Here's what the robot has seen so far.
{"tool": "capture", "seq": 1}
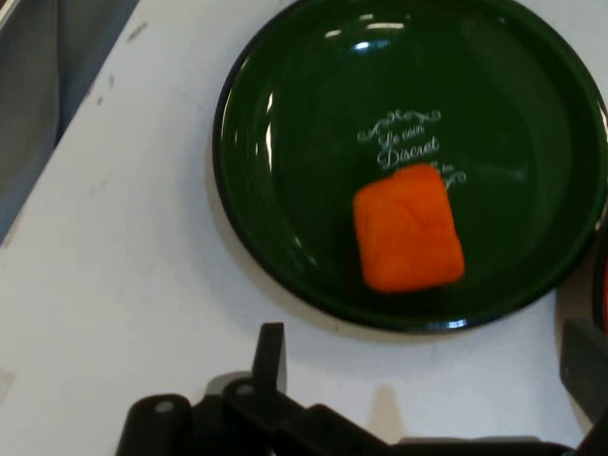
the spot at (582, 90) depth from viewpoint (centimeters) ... 36.7
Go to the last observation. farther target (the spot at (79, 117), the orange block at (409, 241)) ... spot at (79, 117)
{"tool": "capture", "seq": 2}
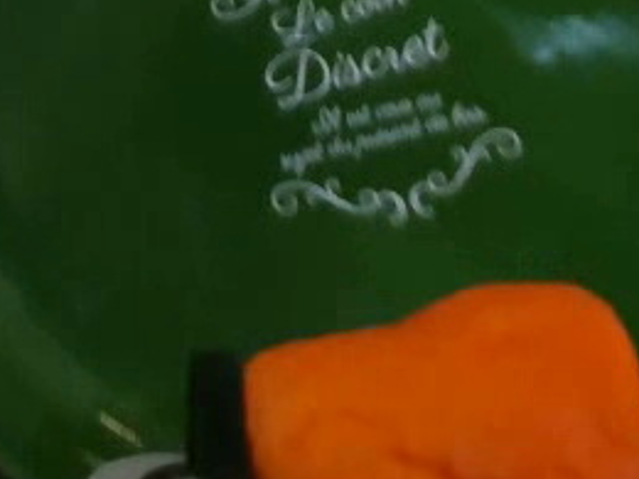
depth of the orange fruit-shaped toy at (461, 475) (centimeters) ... 14.9
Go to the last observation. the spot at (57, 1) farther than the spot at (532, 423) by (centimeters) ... 15.4
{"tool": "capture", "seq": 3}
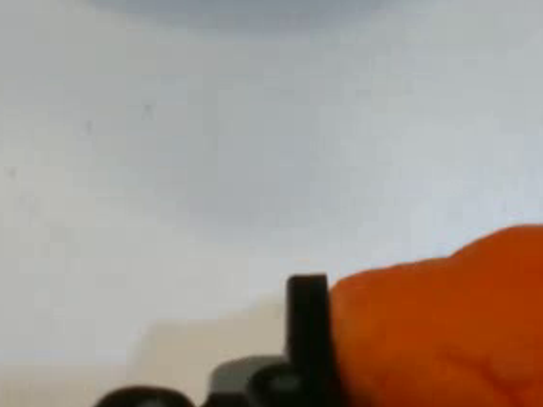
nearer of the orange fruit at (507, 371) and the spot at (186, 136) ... orange fruit at (507, 371)
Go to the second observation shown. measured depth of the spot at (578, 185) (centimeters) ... 31.4
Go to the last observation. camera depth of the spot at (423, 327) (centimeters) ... 15.0
